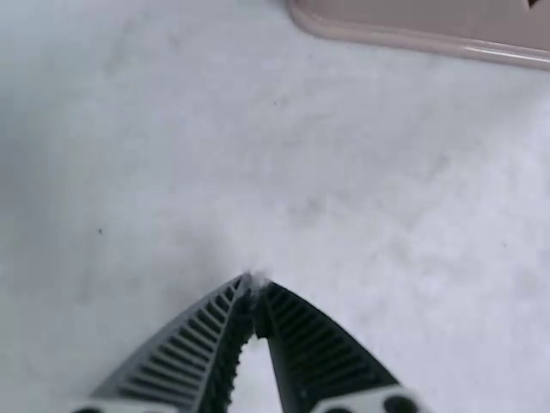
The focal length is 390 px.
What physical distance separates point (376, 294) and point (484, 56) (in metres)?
0.10

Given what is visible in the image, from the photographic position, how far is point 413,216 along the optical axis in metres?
0.14

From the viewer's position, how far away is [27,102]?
0.466 feet

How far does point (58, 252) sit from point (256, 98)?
88 millimetres

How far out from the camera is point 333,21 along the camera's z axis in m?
0.15

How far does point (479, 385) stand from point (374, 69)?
119mm

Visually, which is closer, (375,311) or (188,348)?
(188,348)

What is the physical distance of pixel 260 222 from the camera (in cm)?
13.8

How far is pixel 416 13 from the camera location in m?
0.14

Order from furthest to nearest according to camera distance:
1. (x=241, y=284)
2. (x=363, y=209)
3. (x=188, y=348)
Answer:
(x=363, y=209) > (x=241, y=284) > (x=188, y=348)

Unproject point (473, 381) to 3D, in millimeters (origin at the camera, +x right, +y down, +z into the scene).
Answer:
(67, 59, 131)

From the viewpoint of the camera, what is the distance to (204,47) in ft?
0.49

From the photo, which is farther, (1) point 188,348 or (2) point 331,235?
(2) point 331,235

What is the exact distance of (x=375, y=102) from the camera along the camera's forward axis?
0.486ft

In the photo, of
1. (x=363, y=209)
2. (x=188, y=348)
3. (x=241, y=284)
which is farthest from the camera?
(x=363, y=209)

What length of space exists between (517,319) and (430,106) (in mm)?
83

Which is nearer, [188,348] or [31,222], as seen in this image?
[188,348]

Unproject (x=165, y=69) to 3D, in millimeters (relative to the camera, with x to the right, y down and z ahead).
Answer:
(-41, -51, 147)

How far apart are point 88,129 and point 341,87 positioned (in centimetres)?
9.5

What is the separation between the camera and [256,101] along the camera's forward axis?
14.6cm

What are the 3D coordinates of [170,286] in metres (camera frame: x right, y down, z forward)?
(-0.035, 0.027, 0.132)

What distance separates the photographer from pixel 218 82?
0.15m

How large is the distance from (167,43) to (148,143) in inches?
1.58
